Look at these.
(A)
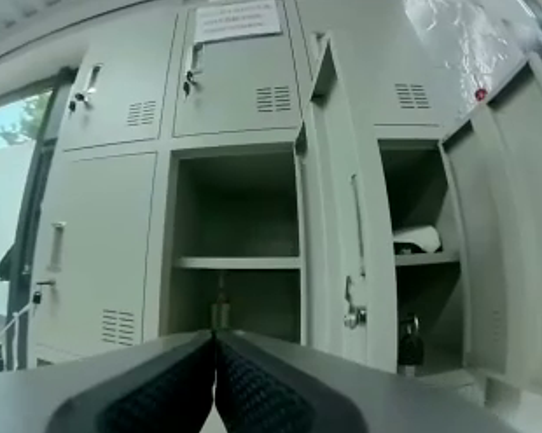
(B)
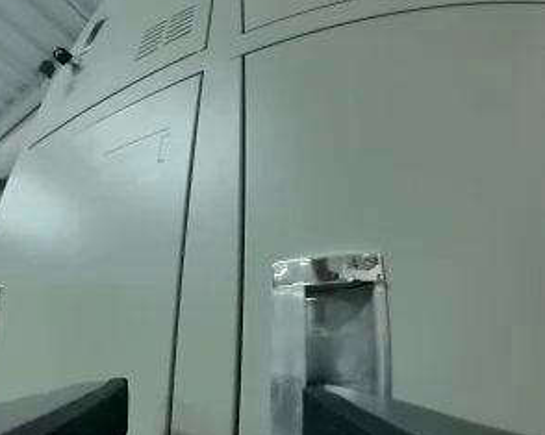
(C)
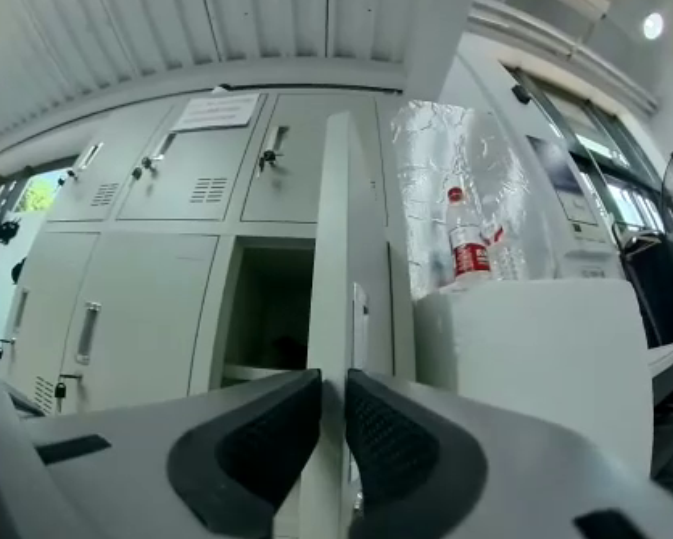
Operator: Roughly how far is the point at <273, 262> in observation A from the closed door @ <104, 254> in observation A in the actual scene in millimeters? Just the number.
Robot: 322
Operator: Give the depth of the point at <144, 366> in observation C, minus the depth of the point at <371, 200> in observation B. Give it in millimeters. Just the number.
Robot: 197
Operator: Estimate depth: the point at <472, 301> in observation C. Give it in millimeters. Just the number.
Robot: 316
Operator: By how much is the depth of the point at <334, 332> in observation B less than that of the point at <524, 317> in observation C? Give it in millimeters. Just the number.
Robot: 213
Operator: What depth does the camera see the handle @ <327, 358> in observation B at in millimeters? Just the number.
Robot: 97
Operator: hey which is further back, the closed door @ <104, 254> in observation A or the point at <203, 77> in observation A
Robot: point at <203, 77> in observation A
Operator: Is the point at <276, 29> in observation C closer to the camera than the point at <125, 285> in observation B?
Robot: nope
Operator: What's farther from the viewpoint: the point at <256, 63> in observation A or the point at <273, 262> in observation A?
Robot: point at <256, 63> in observation A
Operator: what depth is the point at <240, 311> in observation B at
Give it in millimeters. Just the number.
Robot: 111
